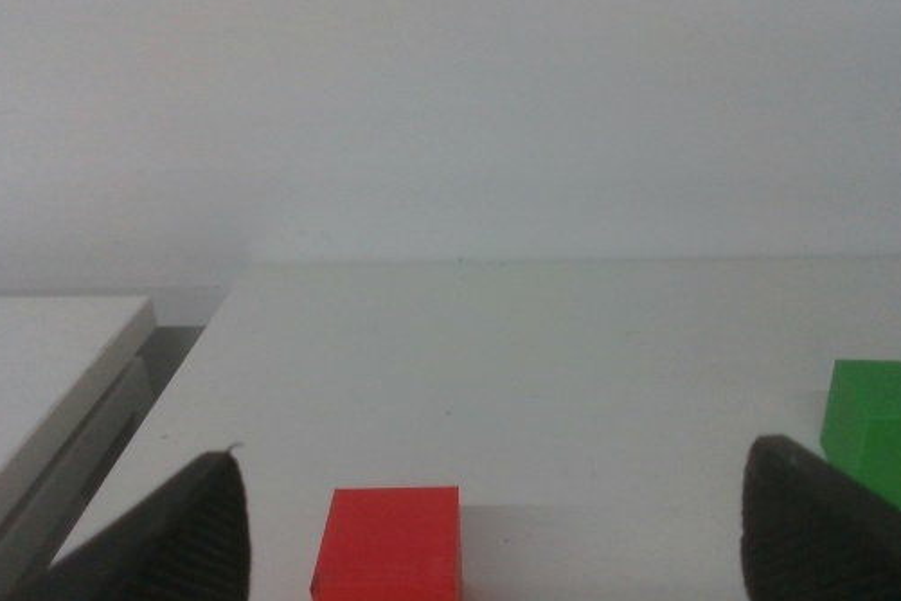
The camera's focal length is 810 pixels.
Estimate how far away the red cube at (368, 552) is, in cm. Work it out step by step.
Physical size ≈ 4.7 cm
Edges: (319, 552), (459, 552)
Size in pixels = 459 - 319 = 140 px
Distance from the camera = focal length * physical size / size in pixels = 810 * 4.7 / 140 = 27.2 cm
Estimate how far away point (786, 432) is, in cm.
44.2
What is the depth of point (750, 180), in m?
0.622
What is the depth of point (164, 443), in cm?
44.8
